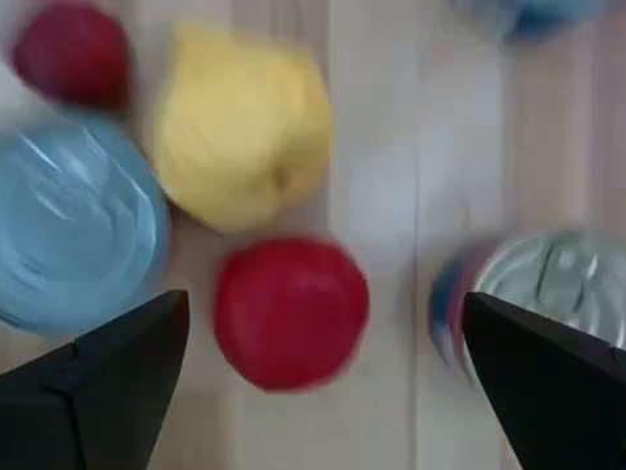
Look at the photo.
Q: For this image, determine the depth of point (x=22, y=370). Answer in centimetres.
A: roughly 6.2 cm
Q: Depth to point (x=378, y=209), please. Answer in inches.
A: roughly 8.4 in
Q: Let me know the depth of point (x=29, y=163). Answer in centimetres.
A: roughly 16.0 cm
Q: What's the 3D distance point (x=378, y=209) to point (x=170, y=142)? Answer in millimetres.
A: roughly 109 mm
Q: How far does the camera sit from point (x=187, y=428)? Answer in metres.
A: roughly 0.199 m
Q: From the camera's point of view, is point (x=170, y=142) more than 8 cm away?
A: yes
